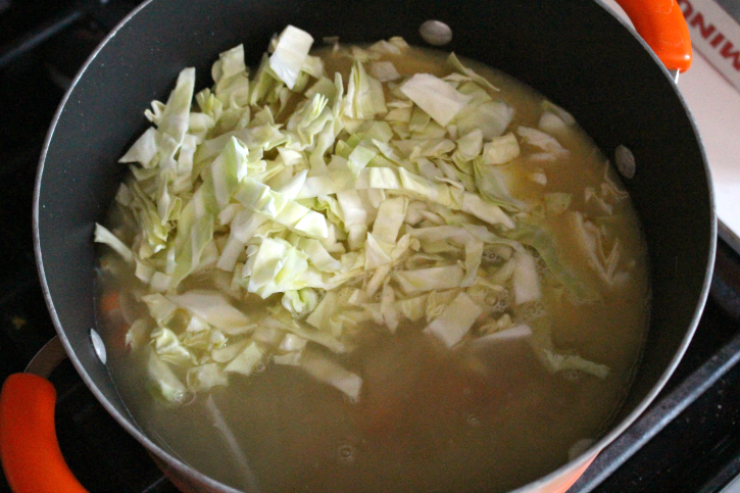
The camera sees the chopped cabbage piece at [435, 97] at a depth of 41.1 centimeters.
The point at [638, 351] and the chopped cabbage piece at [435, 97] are 13.0 centimeters apart.
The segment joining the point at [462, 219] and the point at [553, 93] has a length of 7.4 centimeters.
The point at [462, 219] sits 39.2 centimeters from the camera.
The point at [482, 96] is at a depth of 41.6 centimeters.
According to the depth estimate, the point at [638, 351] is 37.3 centimeters from the camera.
